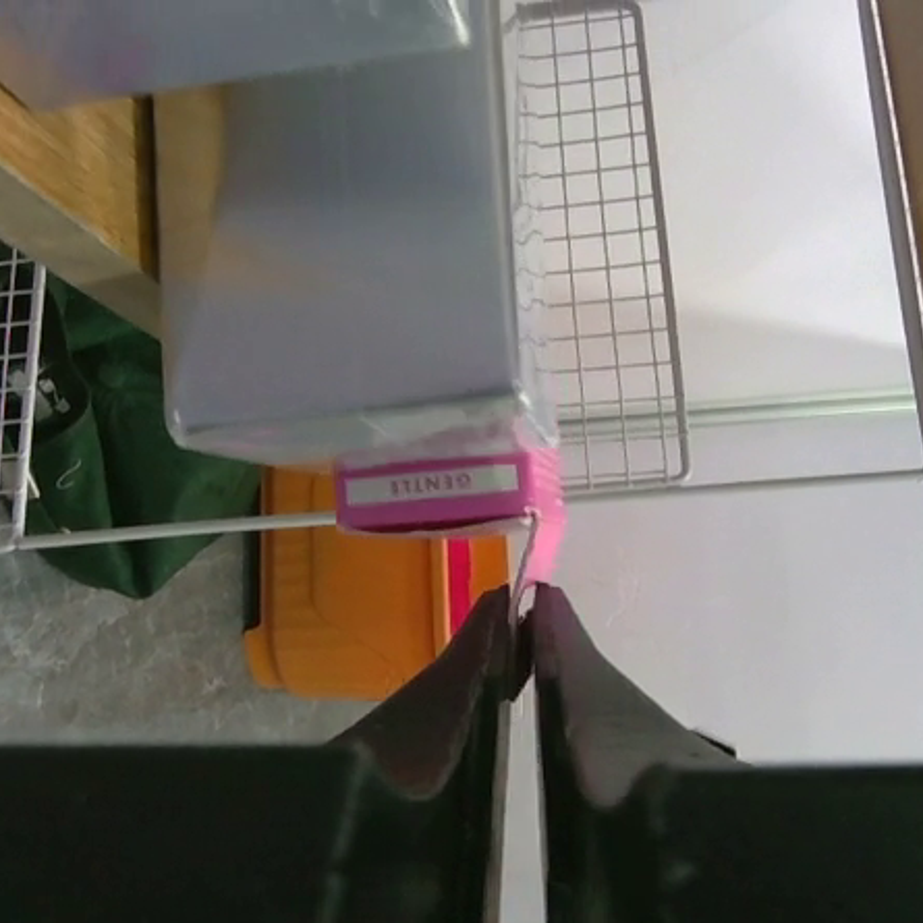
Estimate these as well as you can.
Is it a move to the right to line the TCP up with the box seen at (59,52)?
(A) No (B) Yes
A
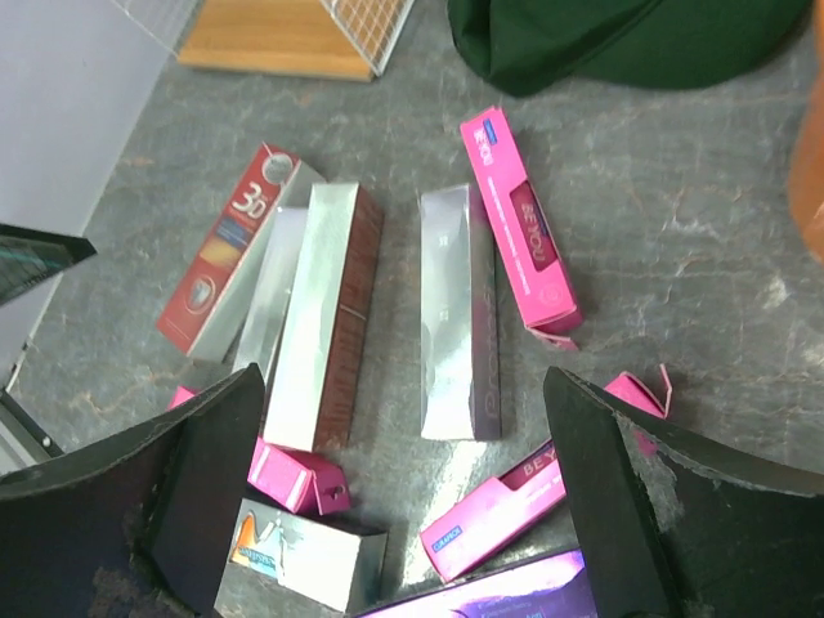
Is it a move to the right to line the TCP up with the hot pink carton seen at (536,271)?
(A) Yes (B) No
A
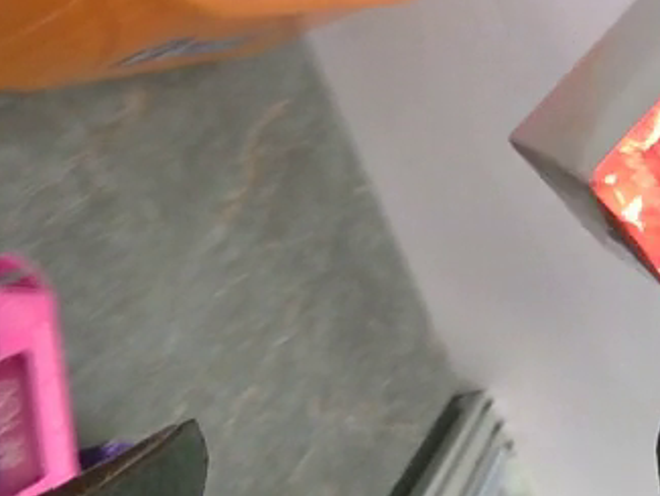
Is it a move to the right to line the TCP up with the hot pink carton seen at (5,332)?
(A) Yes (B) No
B
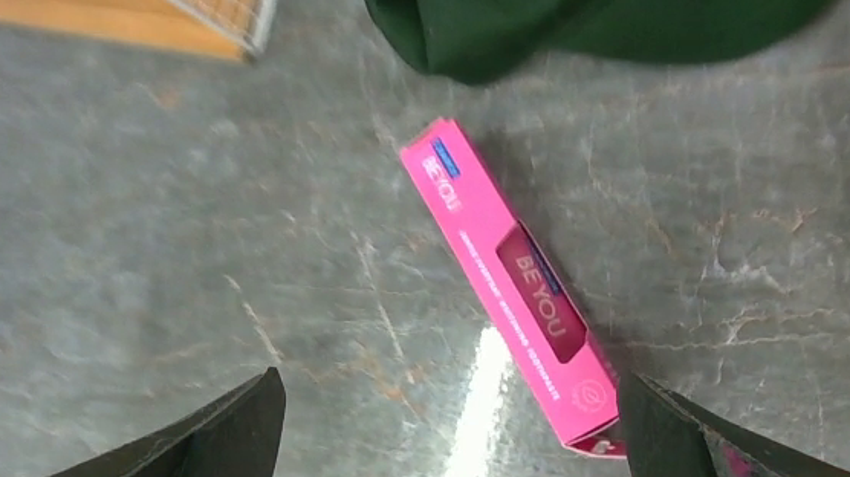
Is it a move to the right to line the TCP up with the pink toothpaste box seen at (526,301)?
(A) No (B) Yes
B
